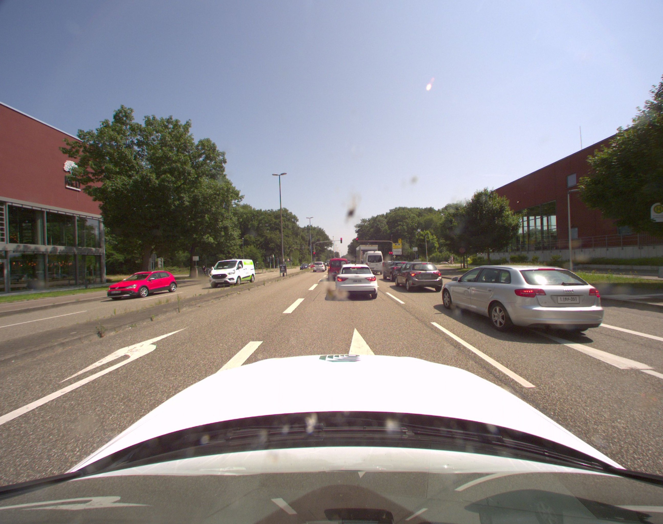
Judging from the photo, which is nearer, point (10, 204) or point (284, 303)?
point (284, 303)

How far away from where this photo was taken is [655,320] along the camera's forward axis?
242 inches

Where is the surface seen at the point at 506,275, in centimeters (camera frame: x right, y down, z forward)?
(378, 33, 551)

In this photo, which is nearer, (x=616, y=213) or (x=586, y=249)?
(x=616, y=213)

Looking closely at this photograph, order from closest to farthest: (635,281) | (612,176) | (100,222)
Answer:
(612,176) < (635,281) < (100,222)

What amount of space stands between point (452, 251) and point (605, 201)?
814 inches

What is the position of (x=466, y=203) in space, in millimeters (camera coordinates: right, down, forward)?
(13840, -5938, 26356)

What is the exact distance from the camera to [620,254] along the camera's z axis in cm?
2135

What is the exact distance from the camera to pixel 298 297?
35.2 ft

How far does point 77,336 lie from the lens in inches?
188

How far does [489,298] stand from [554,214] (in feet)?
110

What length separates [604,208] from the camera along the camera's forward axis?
11525 mm

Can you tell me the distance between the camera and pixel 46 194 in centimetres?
2151

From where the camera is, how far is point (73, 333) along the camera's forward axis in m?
4.96

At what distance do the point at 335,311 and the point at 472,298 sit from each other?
12.3 feet

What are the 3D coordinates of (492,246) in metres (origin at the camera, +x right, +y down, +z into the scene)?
(15.15, -1.36, 24.00)

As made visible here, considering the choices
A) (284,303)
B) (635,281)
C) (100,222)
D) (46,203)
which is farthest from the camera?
(100,222)

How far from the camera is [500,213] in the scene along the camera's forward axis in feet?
78.3

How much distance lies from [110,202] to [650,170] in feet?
108

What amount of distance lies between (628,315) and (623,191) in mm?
7052

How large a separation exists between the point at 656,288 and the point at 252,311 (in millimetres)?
15784

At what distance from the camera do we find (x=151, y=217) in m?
24.0
